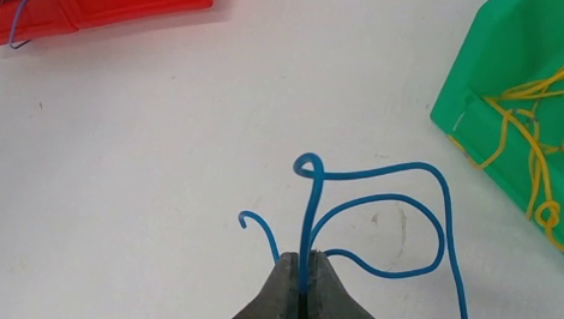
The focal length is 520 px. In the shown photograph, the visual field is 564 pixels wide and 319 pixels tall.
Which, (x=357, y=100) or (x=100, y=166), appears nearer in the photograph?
(x=357, y=100)

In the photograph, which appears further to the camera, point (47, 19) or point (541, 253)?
point (47, 19)

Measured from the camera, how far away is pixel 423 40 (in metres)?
0.303

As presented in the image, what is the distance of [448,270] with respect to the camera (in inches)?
10.32

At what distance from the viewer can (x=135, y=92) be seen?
1.305 ft

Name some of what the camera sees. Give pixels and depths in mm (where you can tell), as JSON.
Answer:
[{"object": "green bin", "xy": [520, 40], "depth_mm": 227}, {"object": "looped blue cable", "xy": [441, 240]}]

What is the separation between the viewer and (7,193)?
434 millimetres

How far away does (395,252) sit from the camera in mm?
277

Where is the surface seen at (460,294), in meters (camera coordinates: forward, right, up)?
(0.255, 0.091, -0.069)

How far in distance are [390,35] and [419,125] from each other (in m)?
0.061

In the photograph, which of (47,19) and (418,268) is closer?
(418,268)

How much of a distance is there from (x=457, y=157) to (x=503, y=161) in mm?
51

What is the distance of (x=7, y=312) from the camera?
0.400 metres

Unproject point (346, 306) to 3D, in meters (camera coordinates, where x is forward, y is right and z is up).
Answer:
(0.098, 0.012, -0.028)

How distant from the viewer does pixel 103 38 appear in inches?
16.90

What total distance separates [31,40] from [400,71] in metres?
0.336

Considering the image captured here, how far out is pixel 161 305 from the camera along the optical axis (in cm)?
33.7

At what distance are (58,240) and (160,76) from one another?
14.5 centimetres
